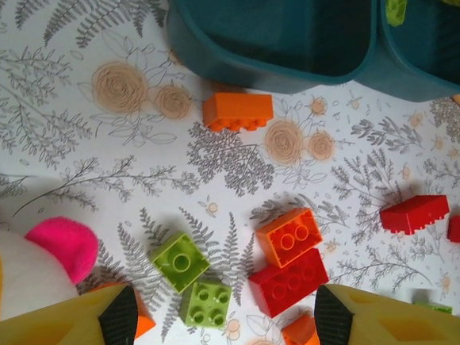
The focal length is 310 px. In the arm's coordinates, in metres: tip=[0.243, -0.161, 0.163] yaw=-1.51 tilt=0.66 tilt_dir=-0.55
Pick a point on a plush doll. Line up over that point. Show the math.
Plush doll: at (11, 273)
Where the gripper would land: (143, 246)
Offset right in the image: about -0.072 m
Offset up in the image: about -0.003 m
Image right, in the arm's axes = (cos(yaw), sin(yaw)) = (cos(-1.51), sin(-1.51)) = (0.061, -0.998)
Image up, in the arm's axes = (-sin(yaw), cos(yaw)) = (0.998, 0.061)
Move = offset right * image right + offset up * image up = -0.072 * (0.061, -0.998) + (-0.003) * (0.998, 0.061) = (-0.007, 0.072) m
Goal = tip + move = (0.243, -0.161) + (-0.007, 0.072) = (0.236, -0.089) m
Length of the move = sqrt((-0.007)^2 + 0.072^2) = 0.072 m
Lined up before moving (within 0.02 m)? 0.072 >= 0.02, so no
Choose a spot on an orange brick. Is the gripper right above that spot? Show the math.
Orange brick: at (289, 236)
Where the gripper would land: (143, 246)
Offset right in the image: about 0.115 m
Offset up in the image: about 0.003 m
Image right, in the arm's axes = (cos(yaw), sin(yaw)) = (cos(-1.51), sin(-1.51)) = (0.061, -0.998)
Image up, in the arm's axes = (-sin(yaw), cos(yaw)) = (0.998, 0.061)
Move = offset right * image right + offset up * image up = 0.115 * (0.061, -0.998) + 0.003 * (0.998, 0.061) = (0.010, -0.115) m
Goal = tip + move = (0.243, -0.161) + (0.010, -0.115) = (0.253, -0.276) m
Length of the move = sqrt(0.010^2 + (-0.115)^2) = 0.115 m
Lined up (within 0.02 m)? 0.115 >= 0.02, so no
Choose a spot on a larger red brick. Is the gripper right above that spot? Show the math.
Larger red brick: at (289, 281)
Where the gripper would land: (143, 246)
Offset right in the image: about 0.114 m
Offset up in the image: about -0.033 m
Image right, in the arm's axes = (cos(yaw), sin(yaw)) = (cos(-1.51), sin(-1.51)) = (0.061, -0.998)
Image up, in the arm's axes = (-sin(yaw), cos(yaw)) = (0.998, 0.061)
Move = offset right * image right + offset up * image up = 0.114 * (0.061, -0.998) + (-0.033) * (0.998, 0.061) = (-0.026, -0.116) m
Goal = tip + move = (0.243, -0.161) + (-0.026, -0.116) = (0.217, -0.277) m
Length of the move = sqrt((-0.026)^2 + (-0.116)^2) = 0.119 m
Lined up (within 0.02 m)? 0.119 >= 0.02, so no
